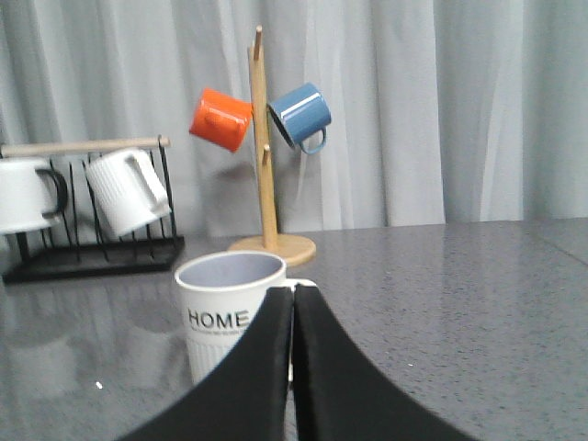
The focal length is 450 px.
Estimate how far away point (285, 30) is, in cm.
68.6
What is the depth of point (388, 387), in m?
0.068
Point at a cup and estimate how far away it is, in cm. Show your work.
Pixel: (300, 114)
Endpoints: (281, 133), (328, 109)
Size in the image = √((328 − 281)² + (133 − 109)²) = 53 px
Real size ≈ 7.1 cm
Distance = focal length × real size ÷ size in the image = 450 × 7.1 ÷ 53 = 60.3 cm
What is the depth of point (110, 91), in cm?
74.1
